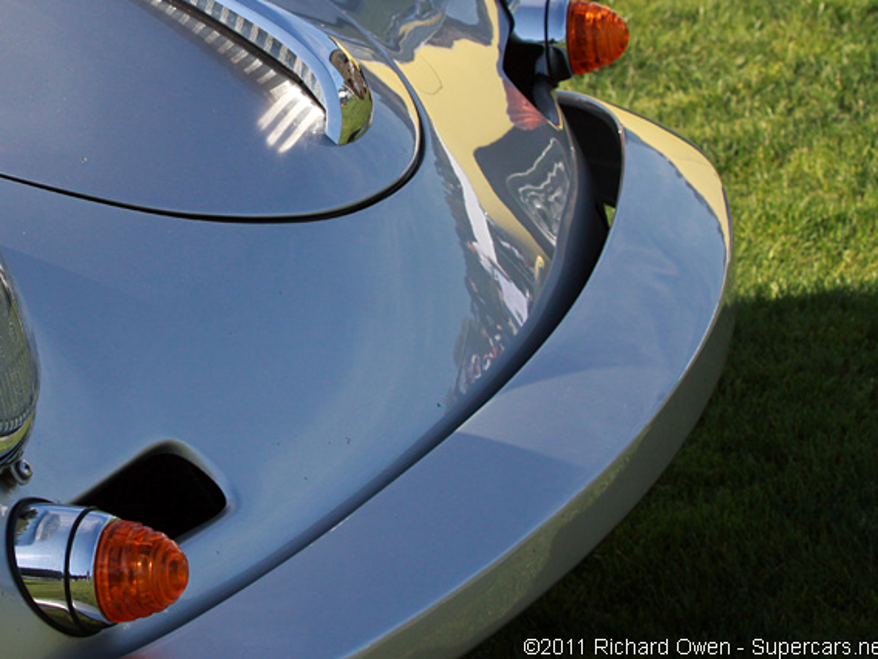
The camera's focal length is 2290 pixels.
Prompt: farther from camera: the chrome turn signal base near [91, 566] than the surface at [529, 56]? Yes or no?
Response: No

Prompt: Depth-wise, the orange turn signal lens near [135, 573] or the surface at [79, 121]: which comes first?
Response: orange turn signal lens near [135, 573]

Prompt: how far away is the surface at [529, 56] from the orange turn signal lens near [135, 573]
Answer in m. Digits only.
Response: 0.677

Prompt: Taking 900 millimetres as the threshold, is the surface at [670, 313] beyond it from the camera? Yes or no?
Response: Yes

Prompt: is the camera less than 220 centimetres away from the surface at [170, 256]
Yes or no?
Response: Yes

